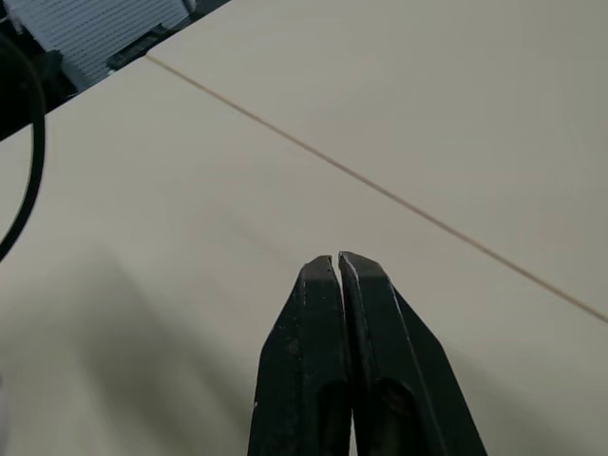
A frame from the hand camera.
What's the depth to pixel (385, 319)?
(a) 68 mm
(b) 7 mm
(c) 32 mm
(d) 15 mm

(a)

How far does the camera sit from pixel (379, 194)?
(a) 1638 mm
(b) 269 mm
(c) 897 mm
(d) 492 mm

(b)

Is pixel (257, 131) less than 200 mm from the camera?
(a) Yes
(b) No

(b)

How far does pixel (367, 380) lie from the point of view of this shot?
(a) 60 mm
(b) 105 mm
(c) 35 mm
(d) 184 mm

(a)

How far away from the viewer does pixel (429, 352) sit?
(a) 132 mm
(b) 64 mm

(b)

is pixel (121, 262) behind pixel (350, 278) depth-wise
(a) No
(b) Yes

(b)

